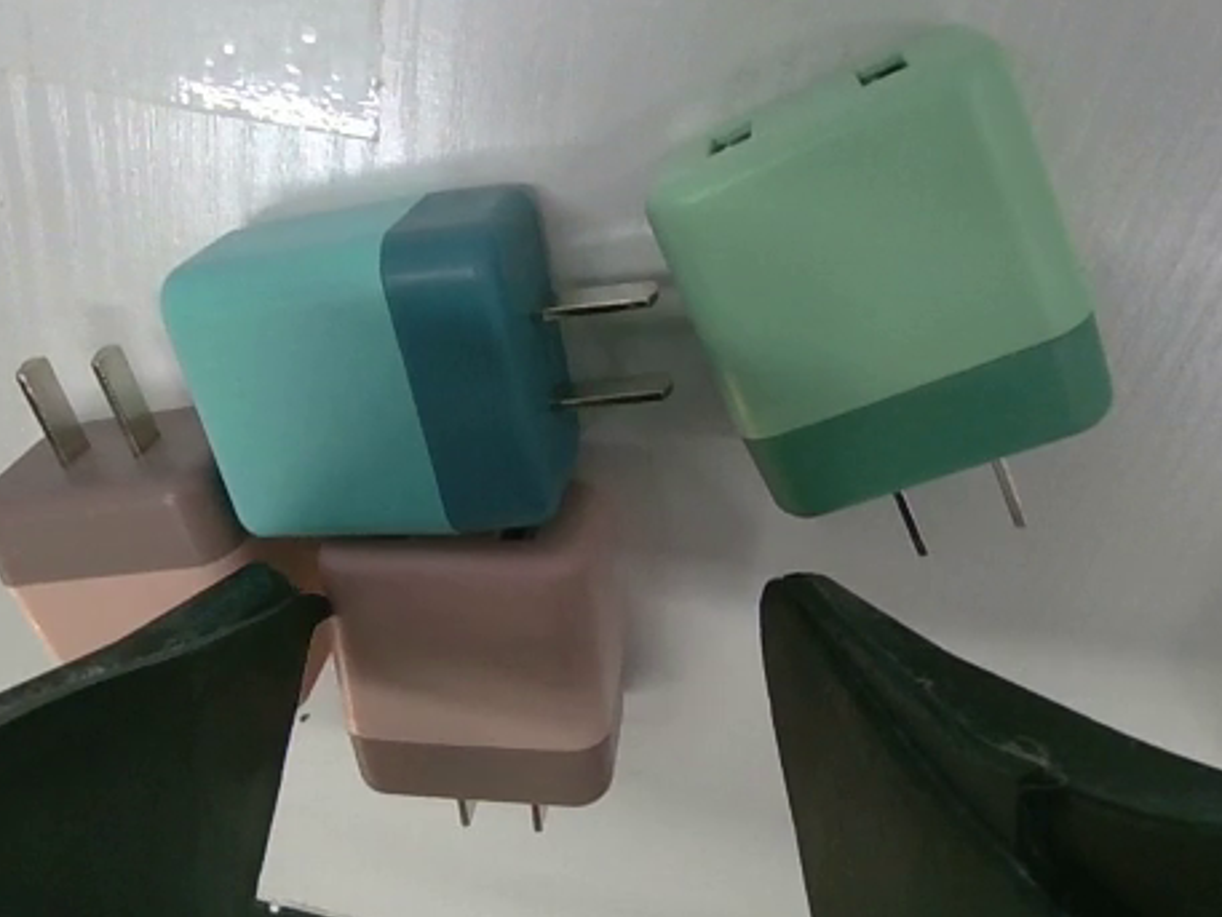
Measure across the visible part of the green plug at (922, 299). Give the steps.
Actual span ≈ 4.0 cm
Edge pixels: (723, 388), (1068, 236)
Span in pixels = √((1068 − 723)² + (388 − 236)²) = 377 px
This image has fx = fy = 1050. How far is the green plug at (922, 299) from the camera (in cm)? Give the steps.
Depth = focal length × actual span / span in pixels = 1050 × 4.0 / 377 = 11.1 cm
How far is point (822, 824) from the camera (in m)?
0.12
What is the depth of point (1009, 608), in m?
0.16
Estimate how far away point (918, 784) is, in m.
0.09
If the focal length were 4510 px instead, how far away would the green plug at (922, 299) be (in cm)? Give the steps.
Depth = focal length × actual span / span in pixels = 4510 × 4.0 / 377 = 47.9 cm
